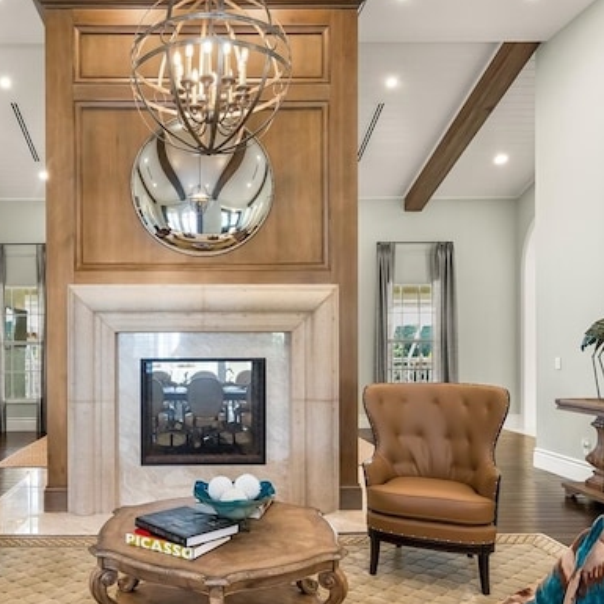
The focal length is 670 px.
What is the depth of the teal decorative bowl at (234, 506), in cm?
273.2
